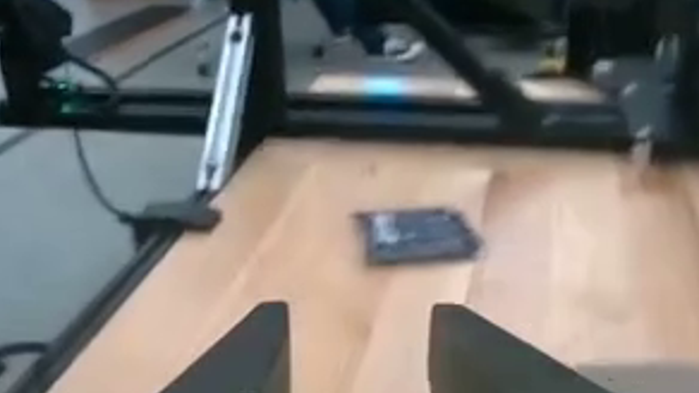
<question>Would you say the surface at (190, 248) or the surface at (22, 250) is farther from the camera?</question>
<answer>The surface at (22, 250).</answer>
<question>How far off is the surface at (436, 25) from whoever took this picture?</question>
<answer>Approx. 0.616m.</answer>
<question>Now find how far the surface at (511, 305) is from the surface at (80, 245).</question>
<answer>Approx. 1.995m.</answer>
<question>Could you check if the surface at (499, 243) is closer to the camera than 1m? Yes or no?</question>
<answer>Yes.</answer>
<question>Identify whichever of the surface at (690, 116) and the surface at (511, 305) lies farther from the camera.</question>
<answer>The surface at (690, 116).</answer>
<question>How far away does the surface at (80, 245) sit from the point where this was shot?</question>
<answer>Approx. 2.229m.</answer>
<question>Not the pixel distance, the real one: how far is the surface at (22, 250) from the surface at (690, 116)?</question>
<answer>Approx. 2.038m.</answer>
